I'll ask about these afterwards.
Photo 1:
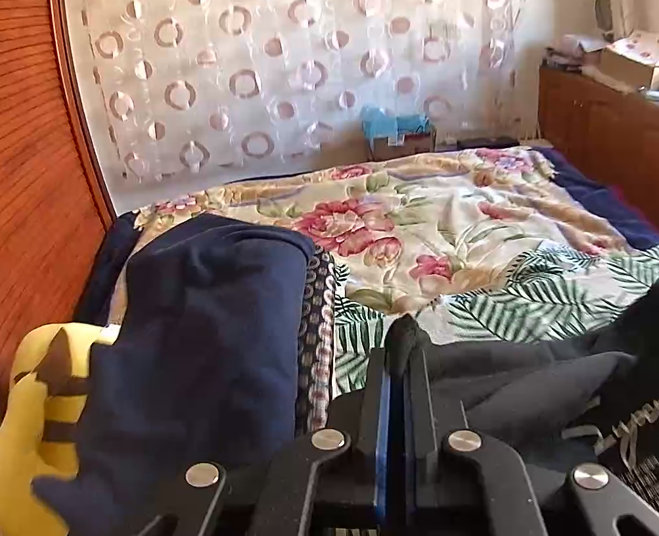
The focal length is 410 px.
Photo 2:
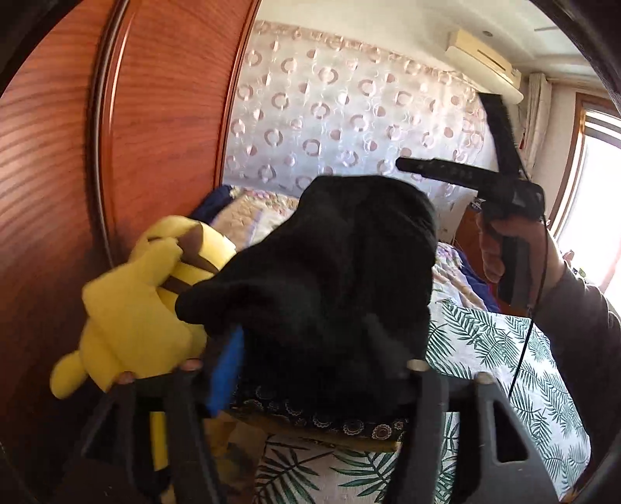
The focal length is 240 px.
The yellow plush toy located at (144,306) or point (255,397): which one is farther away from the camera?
The yellow plush toy located at (144,306), I'd say.

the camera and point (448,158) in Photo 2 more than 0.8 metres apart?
Yes.

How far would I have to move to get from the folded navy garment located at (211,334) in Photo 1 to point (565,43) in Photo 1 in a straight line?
roughly 2.19 metres

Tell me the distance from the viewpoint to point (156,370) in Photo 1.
The camera is 0.24 metres from point (156,370) in Photo 1.

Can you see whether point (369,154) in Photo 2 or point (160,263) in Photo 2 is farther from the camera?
Point (369,154) in Photo 2 is further.

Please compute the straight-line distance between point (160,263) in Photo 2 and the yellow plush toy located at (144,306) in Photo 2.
Roughly 0.08 metres in a straight line.

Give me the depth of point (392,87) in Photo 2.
Roughly 1.43 metres.

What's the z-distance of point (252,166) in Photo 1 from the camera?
That's 1.93 metres.

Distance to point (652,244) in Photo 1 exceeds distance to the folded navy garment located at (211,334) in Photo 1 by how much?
By about 0.56 metres.

